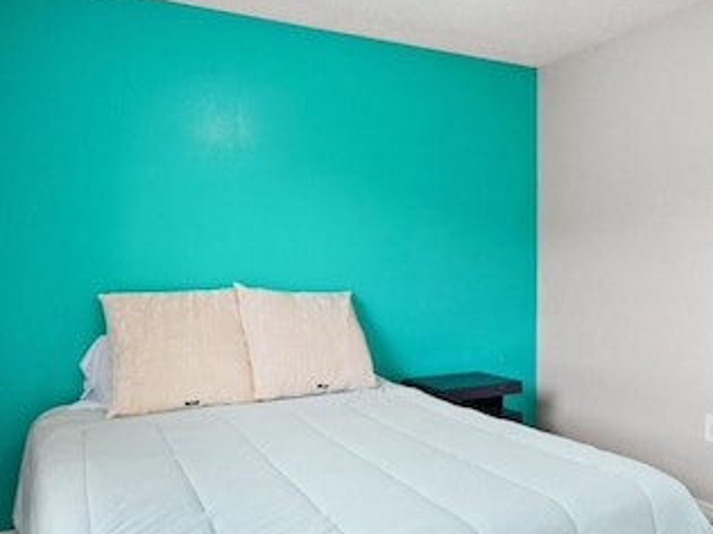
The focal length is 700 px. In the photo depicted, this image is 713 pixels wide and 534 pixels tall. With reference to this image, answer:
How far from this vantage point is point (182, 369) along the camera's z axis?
2840mm

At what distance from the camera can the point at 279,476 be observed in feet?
6.31

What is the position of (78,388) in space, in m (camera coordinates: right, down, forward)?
(-1.15, 0.50, 3.06)

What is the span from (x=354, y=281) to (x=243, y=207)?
0.67 metres

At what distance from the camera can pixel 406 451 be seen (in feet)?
6.96

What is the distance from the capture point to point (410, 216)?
3743mm

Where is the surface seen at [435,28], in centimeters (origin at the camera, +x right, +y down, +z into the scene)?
(40, -119, 346)

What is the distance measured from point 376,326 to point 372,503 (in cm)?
199

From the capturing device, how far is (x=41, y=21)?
3.00 m

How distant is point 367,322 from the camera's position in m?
3.63

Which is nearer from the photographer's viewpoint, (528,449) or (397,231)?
(528,449)

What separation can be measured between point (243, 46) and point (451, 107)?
3.86 feet

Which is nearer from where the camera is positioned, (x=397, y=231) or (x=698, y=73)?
(x=698, y=73)

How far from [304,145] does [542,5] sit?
1293 mm

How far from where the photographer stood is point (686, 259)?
122 inches

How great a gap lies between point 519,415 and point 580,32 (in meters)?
2.01

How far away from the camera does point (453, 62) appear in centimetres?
385

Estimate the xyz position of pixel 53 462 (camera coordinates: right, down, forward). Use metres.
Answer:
(-0.87, 0.57, 2.14)

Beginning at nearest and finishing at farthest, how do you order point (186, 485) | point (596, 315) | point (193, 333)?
point (186, 485) < point (193, 333) < point (596, 315)

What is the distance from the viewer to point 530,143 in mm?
4076

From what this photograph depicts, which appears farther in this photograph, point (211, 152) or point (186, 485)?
point (211, 152)

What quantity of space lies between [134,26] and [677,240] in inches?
103

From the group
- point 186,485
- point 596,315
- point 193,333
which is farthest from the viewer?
point 596,315
